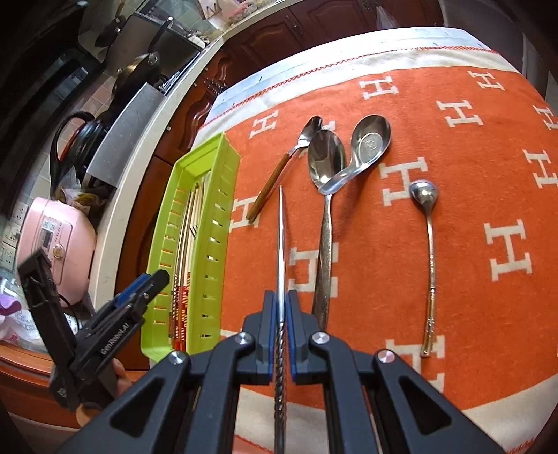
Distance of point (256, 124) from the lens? 0.299 metres.
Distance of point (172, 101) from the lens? 0.439 metres.
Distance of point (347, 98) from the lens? 0.219 metres.
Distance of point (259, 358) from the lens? 0.072 metres.
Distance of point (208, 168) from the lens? 0.319 metres.
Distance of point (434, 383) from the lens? 0.096 metres.
